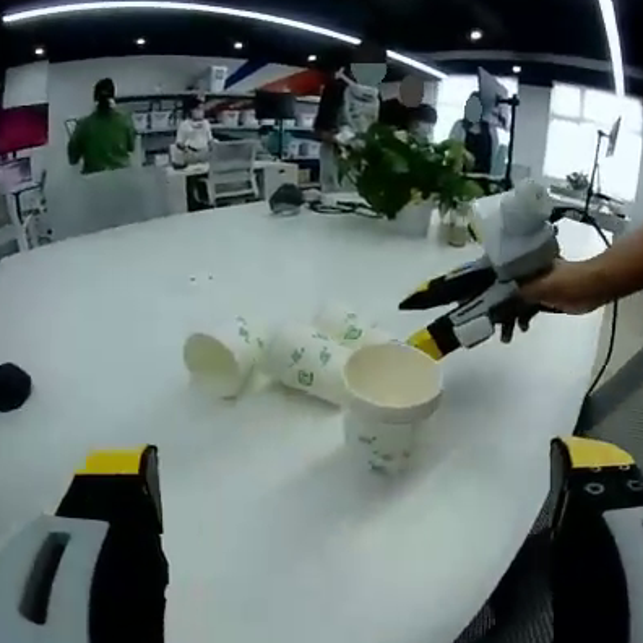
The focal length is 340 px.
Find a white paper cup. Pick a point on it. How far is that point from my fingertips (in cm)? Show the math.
Where the fingertips would meet: pixel (347, 419), depth ≈ 12.4 cm
White paper cup: pixel (304, 359), depth ≈ 31.0 cm
Ahead = object depth - fingertip depth = 31.0 - 12.4 = 18.6 cm
Right of the fingertips ≈ -4.3 cm
Down from the fingertips ≈ 1.7 cm
Distance = √(ahead² + right² + down²) = √(18.6² + (-4.3)² + 1.7²) = 19.2 cm
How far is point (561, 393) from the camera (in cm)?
34.8
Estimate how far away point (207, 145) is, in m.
3.547
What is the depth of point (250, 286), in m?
0.566
